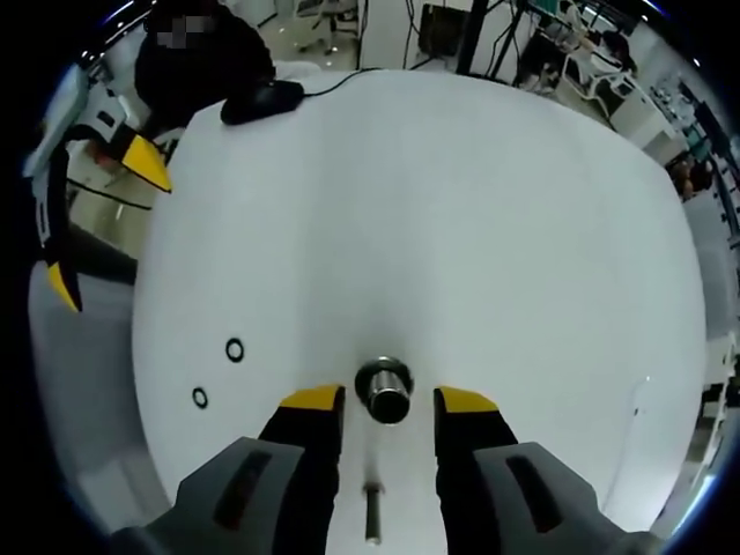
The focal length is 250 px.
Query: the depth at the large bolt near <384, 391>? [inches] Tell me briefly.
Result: It's 3.7 in away.
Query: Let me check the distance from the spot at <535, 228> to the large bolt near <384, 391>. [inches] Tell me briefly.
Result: That's roughly 7.5 in.
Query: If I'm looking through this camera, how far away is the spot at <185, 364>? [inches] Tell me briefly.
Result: About 6.1 in from the camera.
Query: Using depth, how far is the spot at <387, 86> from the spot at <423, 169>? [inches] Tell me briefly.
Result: The distance is about 5.6 in.
